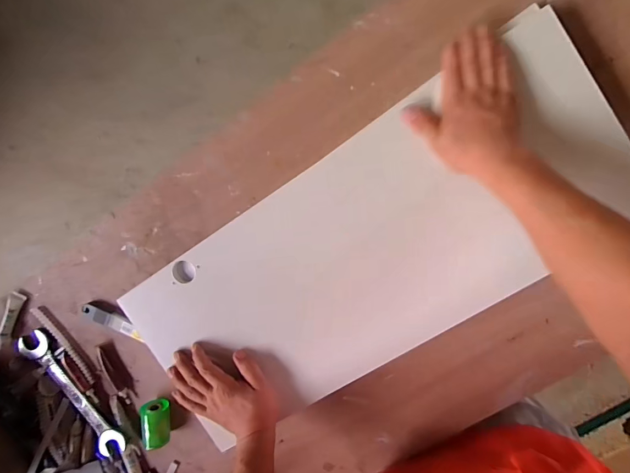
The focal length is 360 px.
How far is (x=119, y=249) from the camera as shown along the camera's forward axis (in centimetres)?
58.5

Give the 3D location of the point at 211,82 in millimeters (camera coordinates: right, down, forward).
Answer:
(-367, -546, 1265)

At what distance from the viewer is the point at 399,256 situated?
1.585ft

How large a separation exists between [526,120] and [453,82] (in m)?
0.100

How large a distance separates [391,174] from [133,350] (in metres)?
0.514

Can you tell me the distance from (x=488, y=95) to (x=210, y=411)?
1.877 ft

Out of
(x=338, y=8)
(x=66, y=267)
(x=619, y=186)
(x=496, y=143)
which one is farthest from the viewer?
(x=338, y=8)

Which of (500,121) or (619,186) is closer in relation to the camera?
(500,121)

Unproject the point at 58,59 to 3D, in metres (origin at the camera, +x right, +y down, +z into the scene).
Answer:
(-0.905, -0.623, 1.258)

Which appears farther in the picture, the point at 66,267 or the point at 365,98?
the point at 66,267

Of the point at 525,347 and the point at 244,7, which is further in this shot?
the point at 244,7

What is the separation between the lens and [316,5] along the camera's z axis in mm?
1206

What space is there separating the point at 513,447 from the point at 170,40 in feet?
4.710

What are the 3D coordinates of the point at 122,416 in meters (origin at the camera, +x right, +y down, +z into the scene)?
(-0.329, 0.309, 0.608)

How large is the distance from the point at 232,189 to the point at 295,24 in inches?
36.96

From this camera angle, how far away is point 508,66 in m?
0.433

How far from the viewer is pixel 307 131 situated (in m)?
0.525

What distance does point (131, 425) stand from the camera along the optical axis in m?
0.616

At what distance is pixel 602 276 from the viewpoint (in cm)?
31.7

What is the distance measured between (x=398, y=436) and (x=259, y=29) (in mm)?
1267

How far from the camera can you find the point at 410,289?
1.598ft

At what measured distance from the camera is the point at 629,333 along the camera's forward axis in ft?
0.993

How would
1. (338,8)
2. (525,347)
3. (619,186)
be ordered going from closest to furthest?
(619,186) < (525,347) < (338,8)
